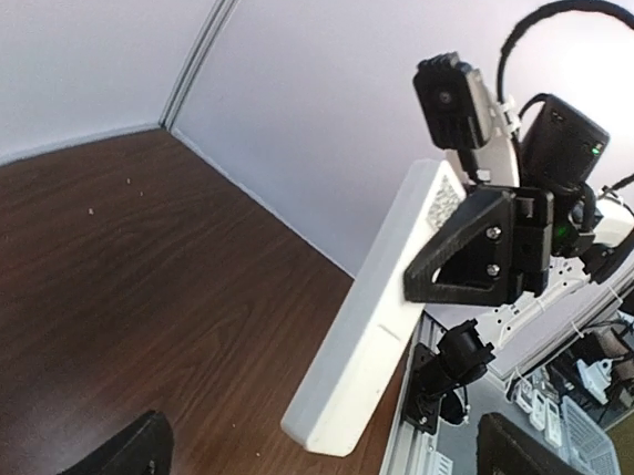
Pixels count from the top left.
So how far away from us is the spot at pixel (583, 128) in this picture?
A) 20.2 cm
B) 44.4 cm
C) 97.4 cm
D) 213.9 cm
A
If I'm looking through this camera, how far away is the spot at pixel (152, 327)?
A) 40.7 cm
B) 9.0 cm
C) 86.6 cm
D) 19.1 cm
A
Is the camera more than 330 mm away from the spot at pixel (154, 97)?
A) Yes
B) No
A
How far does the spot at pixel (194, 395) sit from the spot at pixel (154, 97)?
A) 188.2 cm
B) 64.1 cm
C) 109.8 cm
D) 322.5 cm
B
